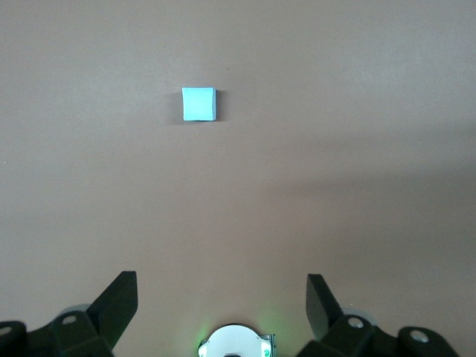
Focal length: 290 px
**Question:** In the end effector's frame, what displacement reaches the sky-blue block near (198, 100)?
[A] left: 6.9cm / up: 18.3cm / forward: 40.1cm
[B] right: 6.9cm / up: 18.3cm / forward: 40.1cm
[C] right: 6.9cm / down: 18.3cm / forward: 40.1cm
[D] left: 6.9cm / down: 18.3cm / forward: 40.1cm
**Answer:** A

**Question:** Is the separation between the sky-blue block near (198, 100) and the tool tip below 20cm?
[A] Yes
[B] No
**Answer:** B

